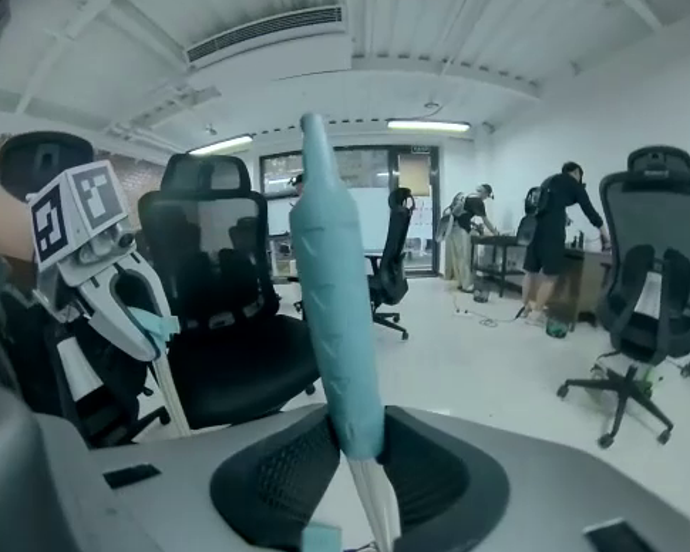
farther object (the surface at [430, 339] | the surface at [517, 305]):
the surface at [517, 305]
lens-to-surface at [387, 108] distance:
3.0m
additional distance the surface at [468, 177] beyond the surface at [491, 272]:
0.7m
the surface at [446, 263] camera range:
3.7m
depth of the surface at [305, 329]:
0.8m
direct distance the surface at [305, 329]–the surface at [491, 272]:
3.0m
